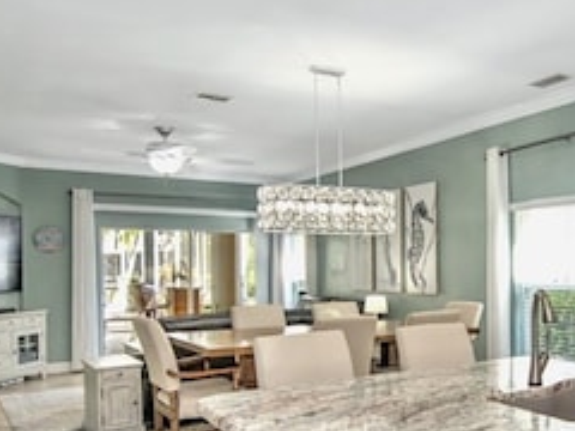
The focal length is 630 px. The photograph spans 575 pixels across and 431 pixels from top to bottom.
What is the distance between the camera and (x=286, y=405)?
1.98 meters

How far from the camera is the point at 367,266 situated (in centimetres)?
733

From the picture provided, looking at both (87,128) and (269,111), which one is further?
(87,128)

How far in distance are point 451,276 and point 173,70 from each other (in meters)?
3.05

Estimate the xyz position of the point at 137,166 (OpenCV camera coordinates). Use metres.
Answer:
(-1.79, -0.58, 8.88)

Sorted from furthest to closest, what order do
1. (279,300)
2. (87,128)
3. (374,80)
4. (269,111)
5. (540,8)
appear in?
1. (279,300)
2. (87,128)
3. (269,111)
4. (374,80)
5. (540,8)

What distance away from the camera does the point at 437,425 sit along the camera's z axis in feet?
5.50

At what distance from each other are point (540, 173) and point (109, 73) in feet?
10.5

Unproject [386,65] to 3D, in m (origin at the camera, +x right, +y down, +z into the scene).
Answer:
(0.69, -0.96, 4.18)

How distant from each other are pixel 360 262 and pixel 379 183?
0.99 meters

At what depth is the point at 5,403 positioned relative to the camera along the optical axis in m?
6.87

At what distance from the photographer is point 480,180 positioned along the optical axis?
18.1 feet

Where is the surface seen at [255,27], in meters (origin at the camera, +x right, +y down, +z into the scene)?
(-0.12, -1.00, 3.67)

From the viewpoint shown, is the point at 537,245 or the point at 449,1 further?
the point at 537,245

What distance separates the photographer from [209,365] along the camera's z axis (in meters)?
4.91

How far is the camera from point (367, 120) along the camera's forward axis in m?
5.79

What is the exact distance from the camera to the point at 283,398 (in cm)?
208

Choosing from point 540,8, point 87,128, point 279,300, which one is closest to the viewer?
point 540,8

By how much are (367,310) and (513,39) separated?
359 cm

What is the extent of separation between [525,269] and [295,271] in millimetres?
5097

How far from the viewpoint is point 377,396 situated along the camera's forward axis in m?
2.08

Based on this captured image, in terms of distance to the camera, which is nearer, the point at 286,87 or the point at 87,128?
the point at 286,87

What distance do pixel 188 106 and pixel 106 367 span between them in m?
2.17
